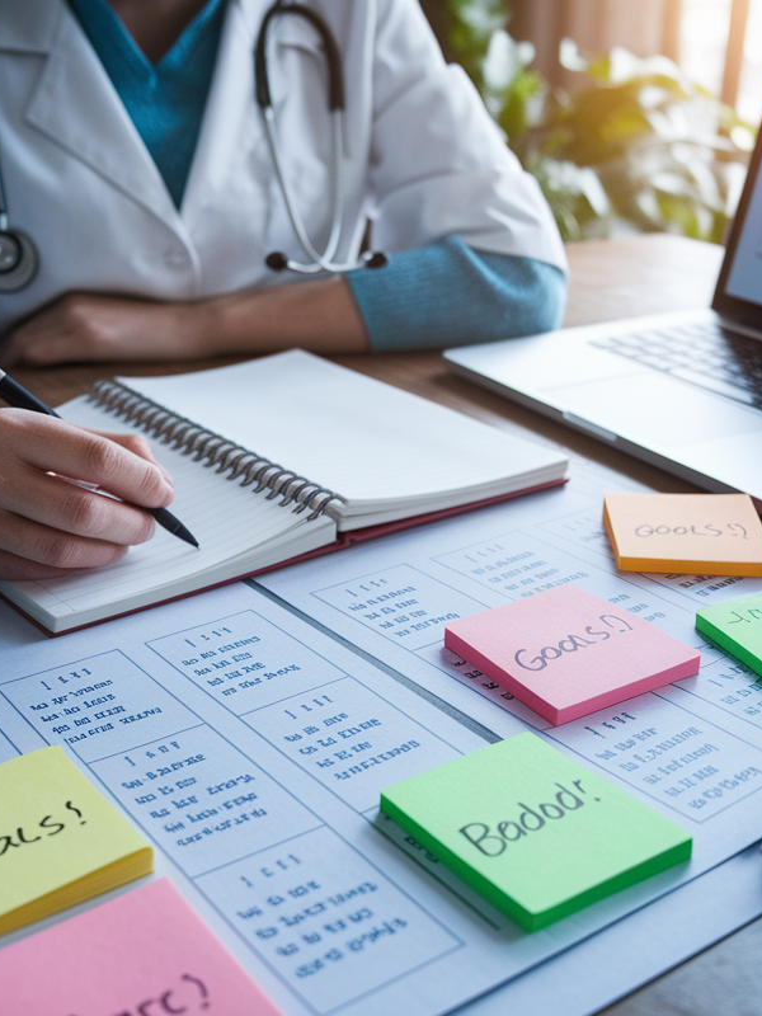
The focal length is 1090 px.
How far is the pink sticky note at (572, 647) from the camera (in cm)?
55.9
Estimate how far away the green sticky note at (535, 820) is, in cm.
43.2
